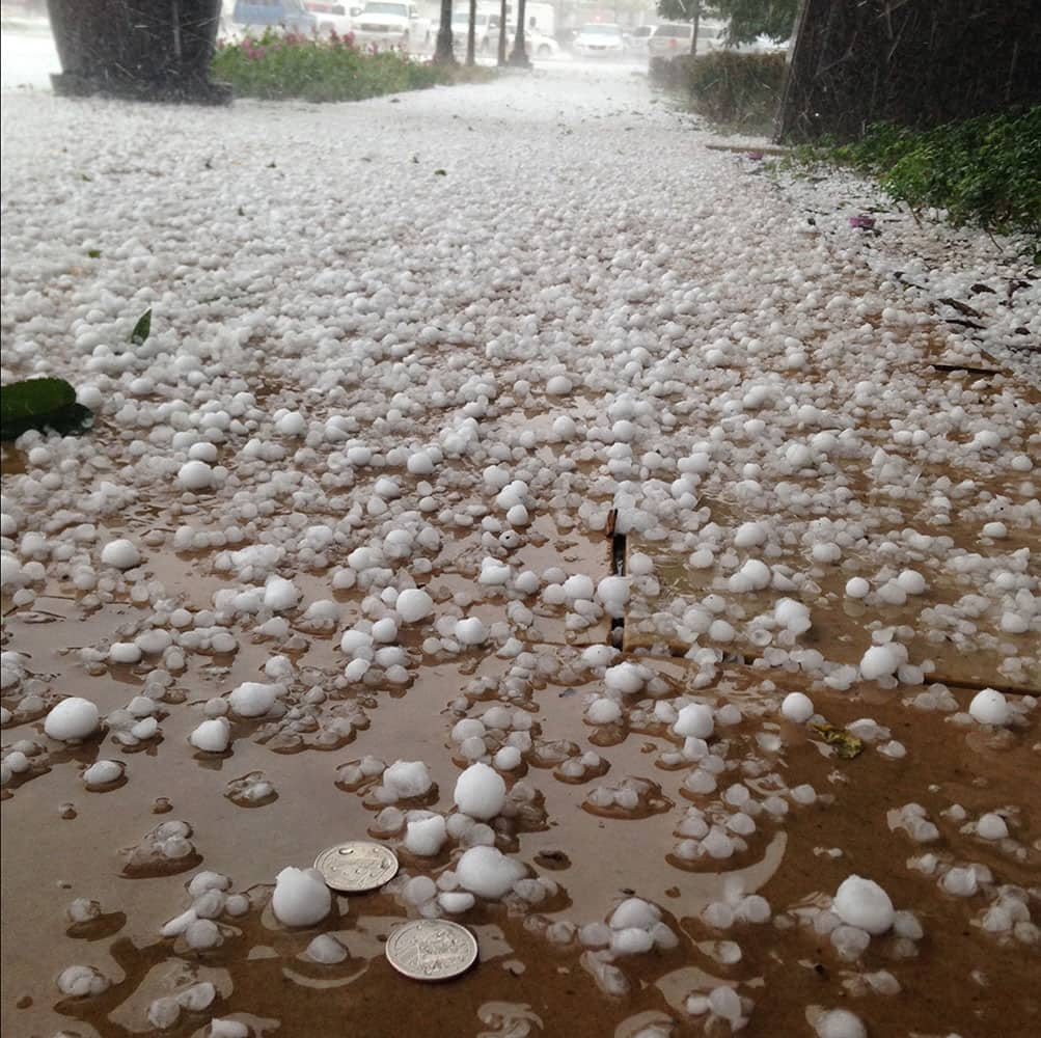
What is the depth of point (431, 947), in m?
0.323
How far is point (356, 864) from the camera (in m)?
0.345
